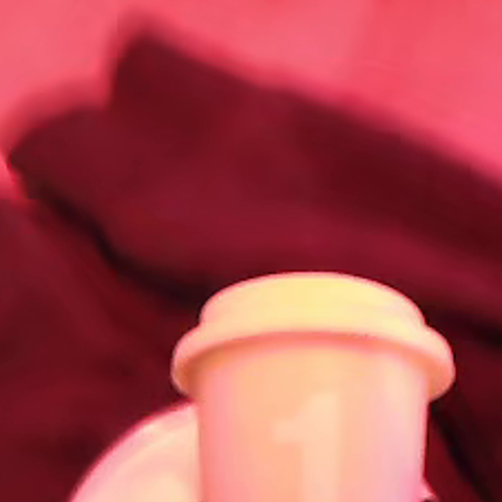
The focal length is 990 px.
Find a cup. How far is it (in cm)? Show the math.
Pixel: (310, 372)
Endpoints: (200, 469), (421, 469)
Apparent size = 421 - 200 = 221 px
Physical size: about 2.8 cm
Depth = focal length * physical size / apparent size = 990 * 2.8 / 221 = 12.5 cm
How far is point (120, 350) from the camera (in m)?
0.299
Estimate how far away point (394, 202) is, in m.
0.337
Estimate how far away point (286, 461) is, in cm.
11.7
